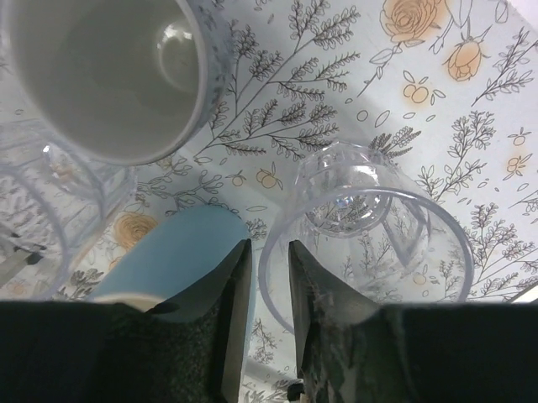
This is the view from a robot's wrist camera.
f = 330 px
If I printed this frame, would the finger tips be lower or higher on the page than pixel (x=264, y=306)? higher
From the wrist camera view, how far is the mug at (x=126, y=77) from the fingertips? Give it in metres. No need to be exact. 0.11 metres
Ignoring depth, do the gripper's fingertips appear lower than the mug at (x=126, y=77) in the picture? yes
